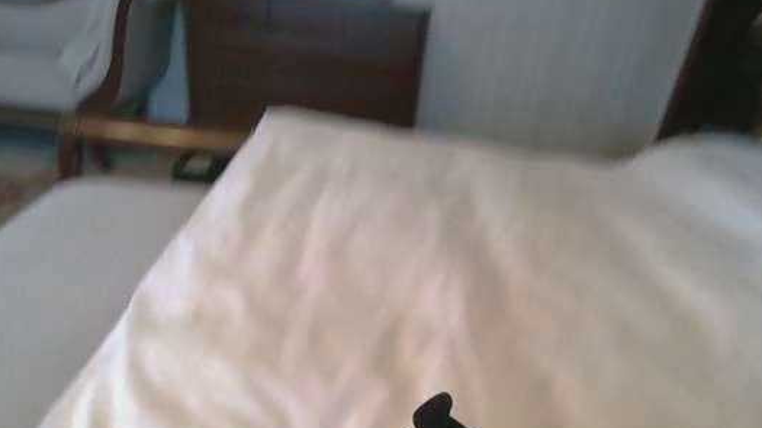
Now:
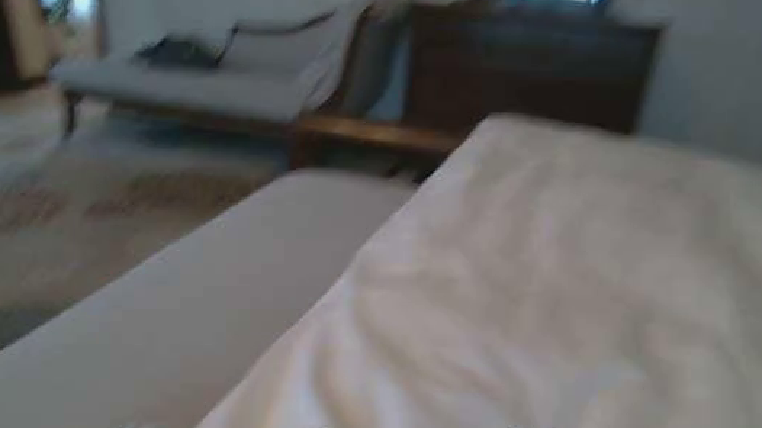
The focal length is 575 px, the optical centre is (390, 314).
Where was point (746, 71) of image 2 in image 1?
[506, 49]
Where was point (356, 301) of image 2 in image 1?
[131, 354]
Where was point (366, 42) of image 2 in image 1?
[136, 21]
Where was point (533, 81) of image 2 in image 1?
[318, 62]
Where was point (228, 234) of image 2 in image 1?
out of view
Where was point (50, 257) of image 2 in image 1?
out of view
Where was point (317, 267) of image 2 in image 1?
[102, 294]
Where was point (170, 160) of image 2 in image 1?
out of view
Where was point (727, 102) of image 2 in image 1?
[494, 77]
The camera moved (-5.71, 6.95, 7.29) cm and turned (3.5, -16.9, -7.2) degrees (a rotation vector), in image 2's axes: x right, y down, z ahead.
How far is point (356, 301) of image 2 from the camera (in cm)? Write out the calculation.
Match in image 1: (131, 354)
Lens distortion: small
Corrected for the turn = (131, 354) rotated by (-3.5, 16.9, 7.2) degrees = (310, 365)
Shift in y = 365 - 301 = 64 px
Pixels from centre = 365 - 314 = 51 px
Depth = (focal length · move down - pixels from centre · move ahead) / shift = (575 · 6.95 - 51 · 7.29) / 64 = (3996.25 - 371.79) / 64 = 3624.46 / 64 = 56.6 cm
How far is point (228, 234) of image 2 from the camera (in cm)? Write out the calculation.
Match in image 1: out of view, so can't triangulate
Depth by eye ≈ 110.0 cm
